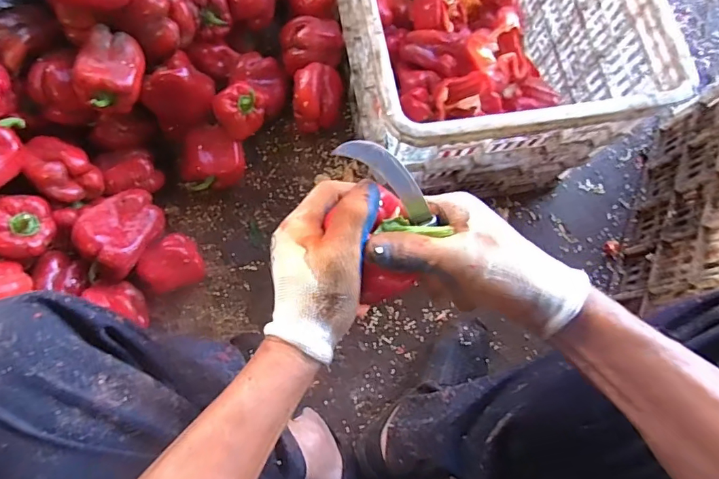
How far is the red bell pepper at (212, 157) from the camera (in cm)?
76.1
